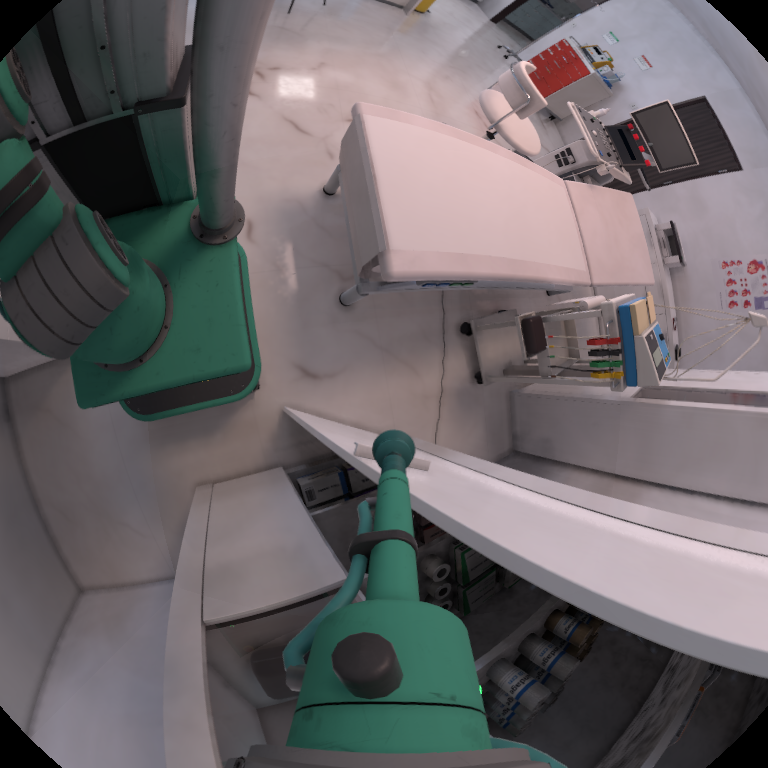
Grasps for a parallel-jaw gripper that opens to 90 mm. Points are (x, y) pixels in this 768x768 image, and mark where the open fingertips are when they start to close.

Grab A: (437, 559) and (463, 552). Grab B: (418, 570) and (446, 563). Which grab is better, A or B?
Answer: B

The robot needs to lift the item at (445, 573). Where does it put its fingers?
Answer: [[422, 576], [443, 554]]

